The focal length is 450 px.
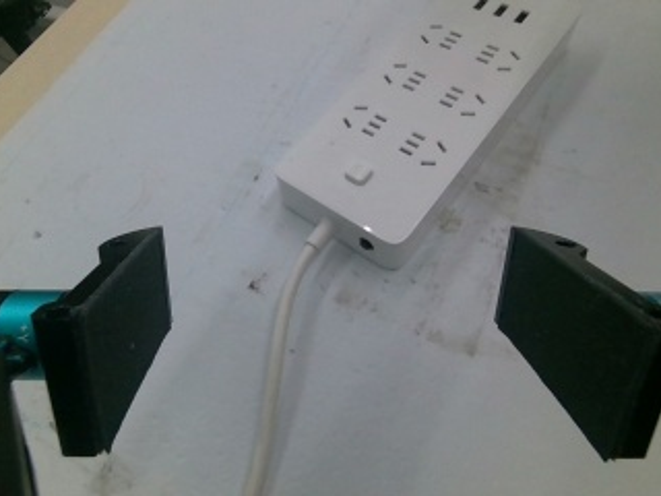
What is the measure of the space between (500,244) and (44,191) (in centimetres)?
29.8

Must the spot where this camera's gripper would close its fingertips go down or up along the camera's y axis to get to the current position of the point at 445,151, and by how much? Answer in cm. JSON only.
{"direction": "up", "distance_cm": 5.9}

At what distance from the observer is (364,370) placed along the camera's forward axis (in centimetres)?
22.0

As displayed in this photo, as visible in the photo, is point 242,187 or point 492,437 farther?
point 242,187

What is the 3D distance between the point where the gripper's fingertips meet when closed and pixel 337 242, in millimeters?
145

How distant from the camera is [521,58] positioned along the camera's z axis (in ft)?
0.917

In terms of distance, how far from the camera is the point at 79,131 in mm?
323

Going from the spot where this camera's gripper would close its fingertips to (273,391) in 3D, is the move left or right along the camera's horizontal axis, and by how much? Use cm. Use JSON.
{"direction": "left", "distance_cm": 2.8}

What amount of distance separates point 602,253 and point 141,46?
37.1cm

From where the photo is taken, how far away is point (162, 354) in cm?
23.1

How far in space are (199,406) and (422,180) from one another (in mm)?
161

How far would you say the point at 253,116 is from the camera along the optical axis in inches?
12.44

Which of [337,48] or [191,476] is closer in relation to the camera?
[191,476]

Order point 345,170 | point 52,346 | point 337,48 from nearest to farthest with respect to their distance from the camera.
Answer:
point 52,346 → point 345,170 → point 337,48

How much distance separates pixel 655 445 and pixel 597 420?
160 millimetres

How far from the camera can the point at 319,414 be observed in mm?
211

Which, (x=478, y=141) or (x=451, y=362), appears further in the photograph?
(x=478, y=141)

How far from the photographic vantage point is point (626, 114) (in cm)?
29.0

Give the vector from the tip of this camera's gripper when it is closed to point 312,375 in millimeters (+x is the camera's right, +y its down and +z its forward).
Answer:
(-10, 56, 107)

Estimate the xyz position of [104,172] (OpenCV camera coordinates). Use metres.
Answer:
(-0.159, -0.053, 0.300)

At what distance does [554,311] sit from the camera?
0.091 meters

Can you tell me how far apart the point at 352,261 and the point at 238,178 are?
0.316ft

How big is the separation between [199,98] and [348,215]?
17.6 cm

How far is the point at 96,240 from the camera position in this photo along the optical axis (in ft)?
0.890

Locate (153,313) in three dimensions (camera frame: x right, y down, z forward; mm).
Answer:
(-38, 14, 94)

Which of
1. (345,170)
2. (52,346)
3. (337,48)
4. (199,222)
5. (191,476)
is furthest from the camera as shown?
(337,48)

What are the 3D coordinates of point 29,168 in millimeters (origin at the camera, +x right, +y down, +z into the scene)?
(-220, -58, 308)
